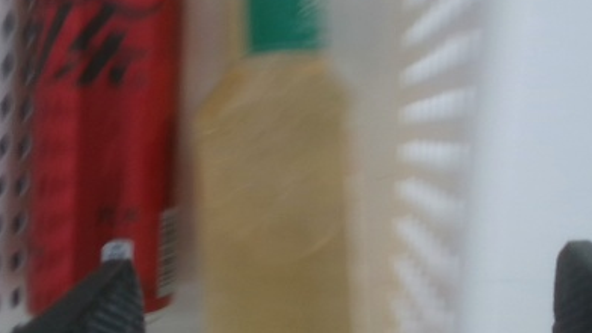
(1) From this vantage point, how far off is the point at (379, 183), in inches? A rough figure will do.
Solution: about 12in
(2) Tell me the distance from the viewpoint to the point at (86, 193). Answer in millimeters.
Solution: about 231mm
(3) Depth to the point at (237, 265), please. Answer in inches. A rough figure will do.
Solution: about 9in
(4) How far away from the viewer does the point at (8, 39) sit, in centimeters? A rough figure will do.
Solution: about 27cm
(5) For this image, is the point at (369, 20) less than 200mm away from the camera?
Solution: no
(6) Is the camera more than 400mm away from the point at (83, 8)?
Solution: no
